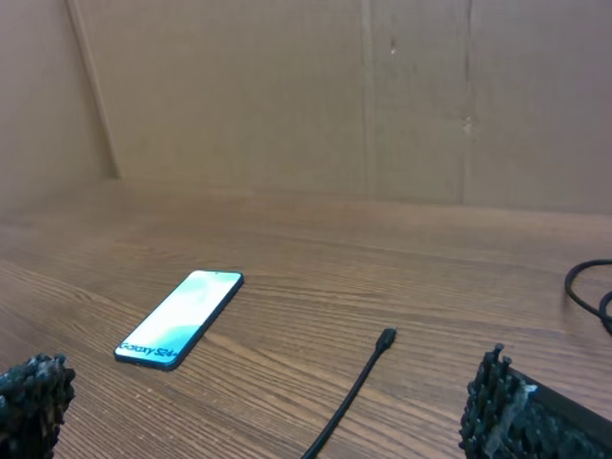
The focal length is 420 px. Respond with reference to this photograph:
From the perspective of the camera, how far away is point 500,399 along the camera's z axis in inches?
3.45

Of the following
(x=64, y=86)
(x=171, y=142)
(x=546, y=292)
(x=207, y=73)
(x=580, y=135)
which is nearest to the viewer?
(x=546, y=292)

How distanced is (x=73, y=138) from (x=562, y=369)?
108.9 centimetres

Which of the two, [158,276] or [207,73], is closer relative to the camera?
[158,276]

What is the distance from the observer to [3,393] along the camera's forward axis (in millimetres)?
69

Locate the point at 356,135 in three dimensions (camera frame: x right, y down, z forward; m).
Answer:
(0.078, -0.148, 0.662)

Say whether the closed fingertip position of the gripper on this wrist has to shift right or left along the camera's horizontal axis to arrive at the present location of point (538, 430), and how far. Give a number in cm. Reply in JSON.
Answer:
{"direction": "right", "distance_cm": 4.9}

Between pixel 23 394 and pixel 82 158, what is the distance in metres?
1.114

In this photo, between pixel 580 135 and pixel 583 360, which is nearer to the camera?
pixel 583 360

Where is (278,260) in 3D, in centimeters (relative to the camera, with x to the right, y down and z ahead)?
(-3.6, 4.0, 53.5)

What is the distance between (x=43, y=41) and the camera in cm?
90.7

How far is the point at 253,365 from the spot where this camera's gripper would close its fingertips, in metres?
0.288

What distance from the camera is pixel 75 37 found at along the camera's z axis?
932mm

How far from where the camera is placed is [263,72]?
70.3 centimetres

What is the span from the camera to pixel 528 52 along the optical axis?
0.509m

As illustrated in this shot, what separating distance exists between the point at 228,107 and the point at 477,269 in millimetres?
532

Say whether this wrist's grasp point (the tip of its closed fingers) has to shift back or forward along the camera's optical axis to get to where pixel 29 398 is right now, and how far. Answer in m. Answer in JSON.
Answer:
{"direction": "back", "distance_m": 0.019}

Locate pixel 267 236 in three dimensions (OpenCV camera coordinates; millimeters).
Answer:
(-58, 10, 604)

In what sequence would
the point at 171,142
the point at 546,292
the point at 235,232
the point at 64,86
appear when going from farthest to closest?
the point at 64,86, the point at 171,142, the point at 235,232, the point at 546,292

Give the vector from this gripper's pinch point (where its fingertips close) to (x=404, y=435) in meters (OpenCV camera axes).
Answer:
(0.075, 0.107, 0.194)

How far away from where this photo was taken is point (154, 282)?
52.4cm

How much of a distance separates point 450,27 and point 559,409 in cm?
56.7

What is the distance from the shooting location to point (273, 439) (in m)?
0.297

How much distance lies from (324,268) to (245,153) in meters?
0.375

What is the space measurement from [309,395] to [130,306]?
10.35 inches

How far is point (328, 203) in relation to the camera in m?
0.690

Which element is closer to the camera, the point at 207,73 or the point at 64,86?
the point at 207,73
